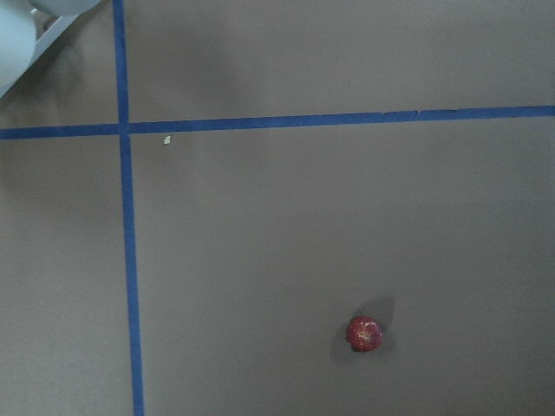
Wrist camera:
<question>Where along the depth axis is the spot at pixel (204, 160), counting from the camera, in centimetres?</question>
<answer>36.4cm.</answer>
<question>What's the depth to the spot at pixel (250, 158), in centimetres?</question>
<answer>36.4cm.</answer>
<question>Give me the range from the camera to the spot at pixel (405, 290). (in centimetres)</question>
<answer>37.0cm.</answer>
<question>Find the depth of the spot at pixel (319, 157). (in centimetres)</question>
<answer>36.5cm.</answer>
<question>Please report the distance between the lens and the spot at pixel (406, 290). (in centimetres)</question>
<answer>37.0cm.</answer>
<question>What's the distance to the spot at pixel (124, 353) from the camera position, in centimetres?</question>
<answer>37.0cm.</answer>
